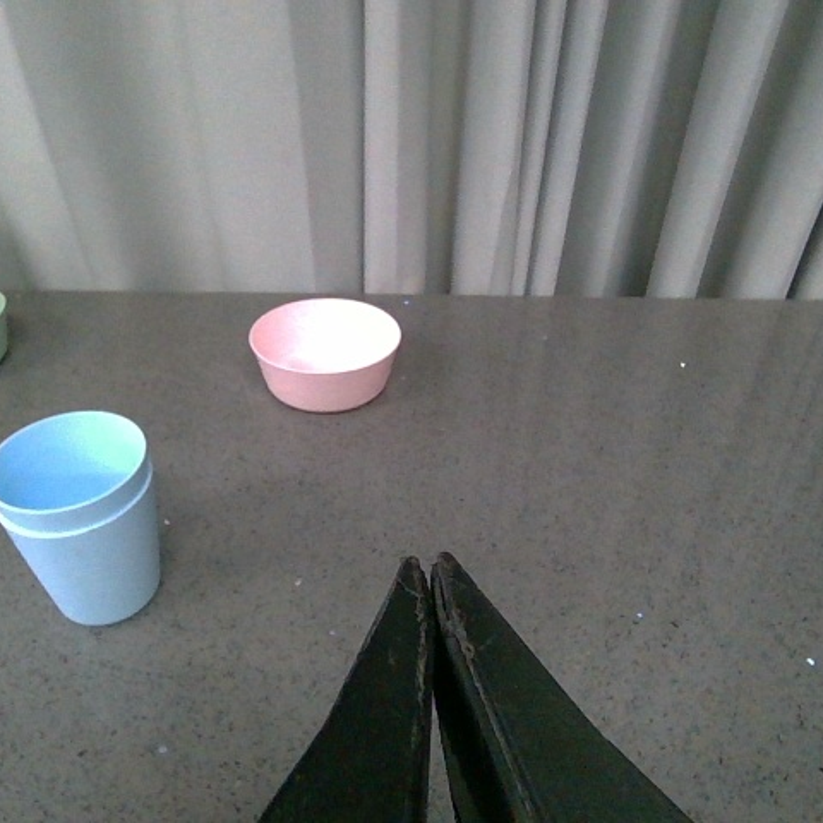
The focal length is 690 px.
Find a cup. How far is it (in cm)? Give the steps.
Location: (67, 480)
Opposite edges: (53, 417), (101, 625)
Span in pixels = √((101 - 53)² + (625 - 417)²) = 213 px
Real span ≈ 11.3 cm
Depth = focal length × real span / span in pixels = 690 × 11.3 / 213 = 36.6 cm
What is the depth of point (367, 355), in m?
0.58
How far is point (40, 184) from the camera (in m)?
0.65
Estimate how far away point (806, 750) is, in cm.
31.5
